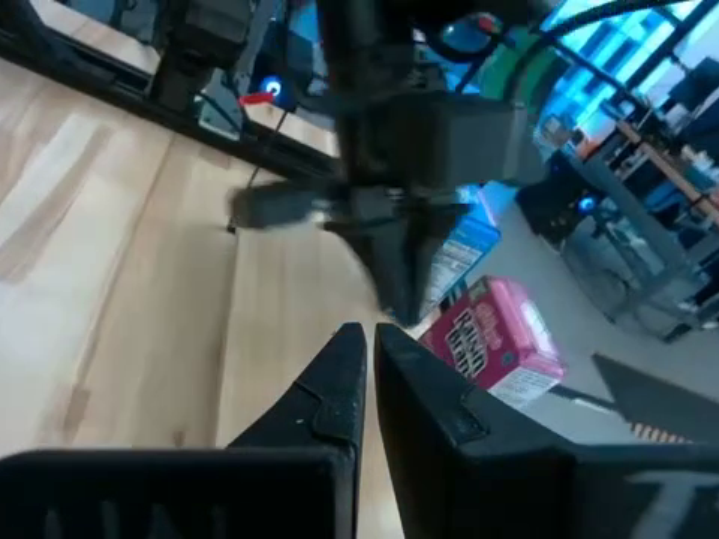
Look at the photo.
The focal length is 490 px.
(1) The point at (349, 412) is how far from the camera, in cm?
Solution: 6.7 centimetres.
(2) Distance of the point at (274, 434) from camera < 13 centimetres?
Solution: yes
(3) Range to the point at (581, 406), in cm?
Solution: I'd say 221.2 centimetres.
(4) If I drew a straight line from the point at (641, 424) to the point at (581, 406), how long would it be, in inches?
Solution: It's about 16.2 inches.
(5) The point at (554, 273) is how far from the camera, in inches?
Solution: Roughly 124.0 inches from the viewpoint.
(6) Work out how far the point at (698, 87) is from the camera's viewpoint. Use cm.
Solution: It's 352.5 centimetres away.
